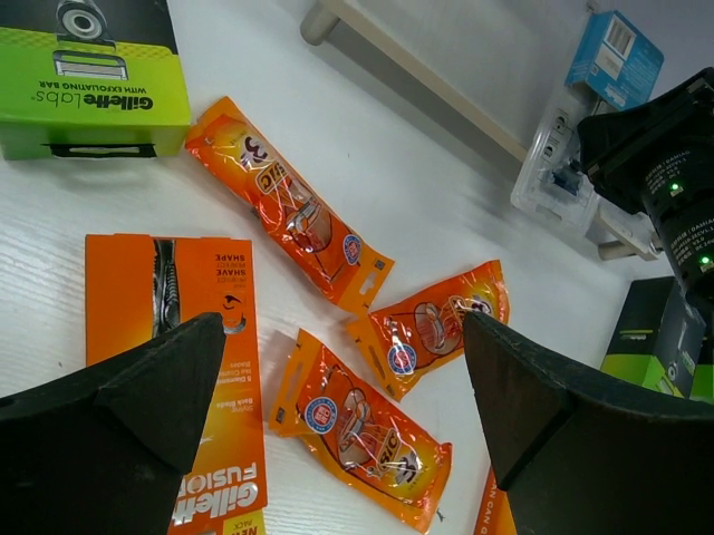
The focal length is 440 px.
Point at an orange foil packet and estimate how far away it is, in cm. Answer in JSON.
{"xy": [407, 339], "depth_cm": 36.4}
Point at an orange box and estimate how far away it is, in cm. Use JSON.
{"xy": [147, 283], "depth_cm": 25.8}
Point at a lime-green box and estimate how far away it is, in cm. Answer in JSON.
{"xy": [93, 88], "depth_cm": 23.5}
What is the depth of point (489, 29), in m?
0.413
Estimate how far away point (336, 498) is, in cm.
32.8
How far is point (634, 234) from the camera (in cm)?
50.2
